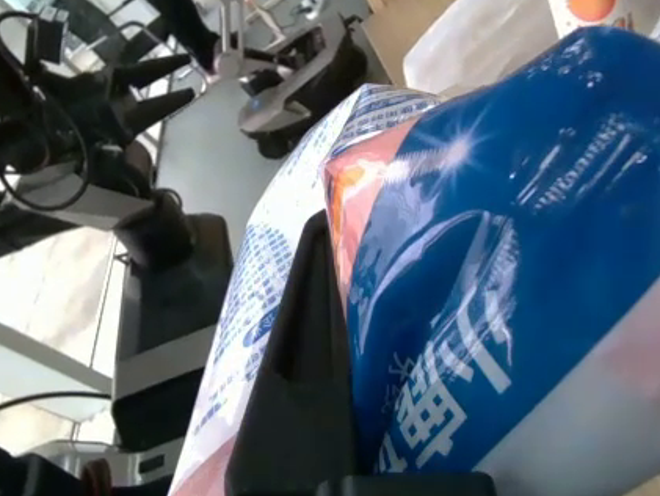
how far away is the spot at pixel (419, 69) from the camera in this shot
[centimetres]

It's roughly 57.4 cm from the lens.

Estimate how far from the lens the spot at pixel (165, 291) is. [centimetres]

Somewhere near 60.9 cm.

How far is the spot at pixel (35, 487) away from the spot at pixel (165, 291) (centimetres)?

Roughly 27.3 cm.

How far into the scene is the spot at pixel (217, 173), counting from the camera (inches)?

Close to 98.7 in.

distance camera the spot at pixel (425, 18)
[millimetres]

Close to 827 mm.

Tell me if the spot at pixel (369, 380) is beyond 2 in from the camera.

Yes.

